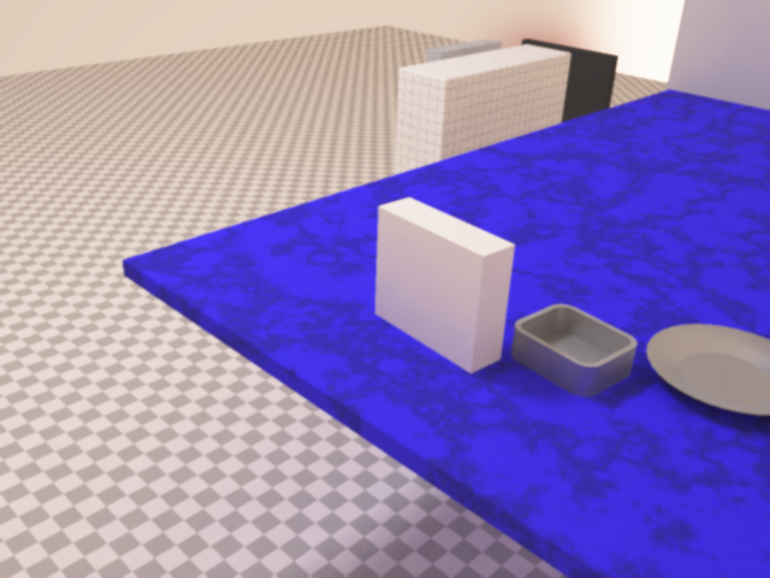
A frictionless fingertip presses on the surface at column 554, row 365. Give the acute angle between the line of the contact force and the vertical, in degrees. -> 90 degrees
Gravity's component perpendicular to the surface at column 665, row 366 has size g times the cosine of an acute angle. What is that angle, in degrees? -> 24 degrees
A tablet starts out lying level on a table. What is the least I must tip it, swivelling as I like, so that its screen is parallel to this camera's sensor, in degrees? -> 62 degrees
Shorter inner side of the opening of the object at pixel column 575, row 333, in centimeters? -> 9.0 cm
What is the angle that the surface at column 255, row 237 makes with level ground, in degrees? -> 0 degrees
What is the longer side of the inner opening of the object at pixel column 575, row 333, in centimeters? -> 11.1 cm
